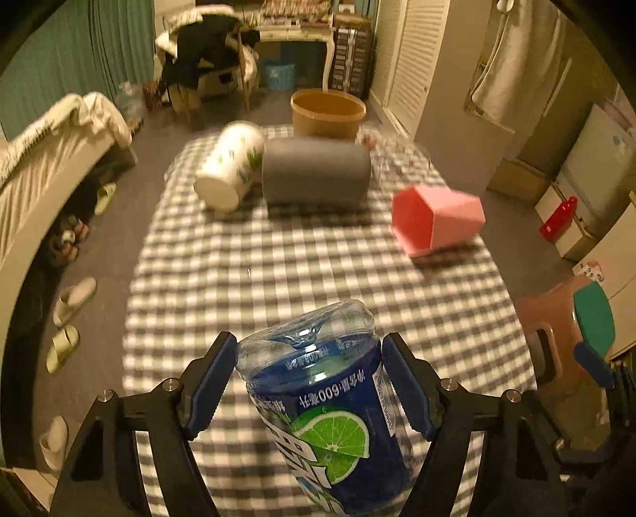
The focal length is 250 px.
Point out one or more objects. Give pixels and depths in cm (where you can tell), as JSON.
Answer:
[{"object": "pink faceted cup", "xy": [435, 216], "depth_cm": 18.1}, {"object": "grey cup", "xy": [315, 175], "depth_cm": 21.0}, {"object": "brown paper tub", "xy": [327, 113]}, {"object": "checked worktop", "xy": [301, 271], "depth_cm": 21.5}, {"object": "white paper cup", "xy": [230, 172], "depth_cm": 21.0}, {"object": "blue cup", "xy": [329, 421], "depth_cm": 8.6}]

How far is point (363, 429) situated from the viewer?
0.088 meters

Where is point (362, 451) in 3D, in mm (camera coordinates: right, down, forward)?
(24, 79, 85)

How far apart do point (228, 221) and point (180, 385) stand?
196 mm

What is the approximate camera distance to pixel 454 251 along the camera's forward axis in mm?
237

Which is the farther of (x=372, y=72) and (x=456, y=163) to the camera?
(x=372, y=72)

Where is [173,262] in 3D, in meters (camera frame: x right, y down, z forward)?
(-0.131, -0.009, 0.212)

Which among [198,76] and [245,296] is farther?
[198,76]

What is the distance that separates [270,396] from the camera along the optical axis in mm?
91

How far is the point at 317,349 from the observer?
95mm

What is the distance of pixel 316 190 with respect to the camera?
0.730 ft

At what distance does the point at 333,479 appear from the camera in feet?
0.272

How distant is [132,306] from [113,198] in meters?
1.325

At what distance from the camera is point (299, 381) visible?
0.088 meters

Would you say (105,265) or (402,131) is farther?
(402,131)

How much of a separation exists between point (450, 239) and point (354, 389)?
0.190 m

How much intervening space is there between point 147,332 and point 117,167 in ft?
5.497

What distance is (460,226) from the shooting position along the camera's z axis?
20.4 cm
